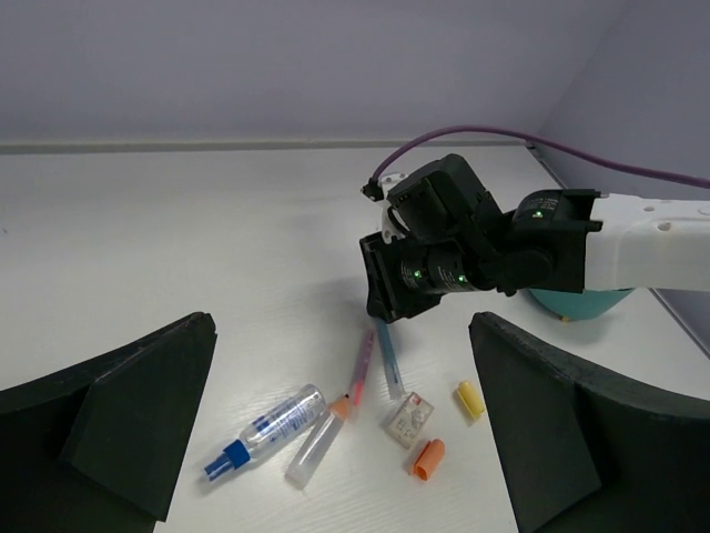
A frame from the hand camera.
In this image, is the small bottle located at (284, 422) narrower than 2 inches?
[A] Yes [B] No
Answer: [A] Yes
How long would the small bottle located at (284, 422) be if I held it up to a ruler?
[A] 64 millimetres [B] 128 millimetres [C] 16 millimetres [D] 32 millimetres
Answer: [B] 128 millimetres
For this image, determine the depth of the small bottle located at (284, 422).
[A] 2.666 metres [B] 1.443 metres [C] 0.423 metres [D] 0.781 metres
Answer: [C] 0.423 metres
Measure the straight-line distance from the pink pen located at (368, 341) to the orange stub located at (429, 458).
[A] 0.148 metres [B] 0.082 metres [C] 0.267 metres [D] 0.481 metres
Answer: [A] 0.148 metres
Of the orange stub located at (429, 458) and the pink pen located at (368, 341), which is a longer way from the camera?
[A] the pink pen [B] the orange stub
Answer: [A] the pink pen
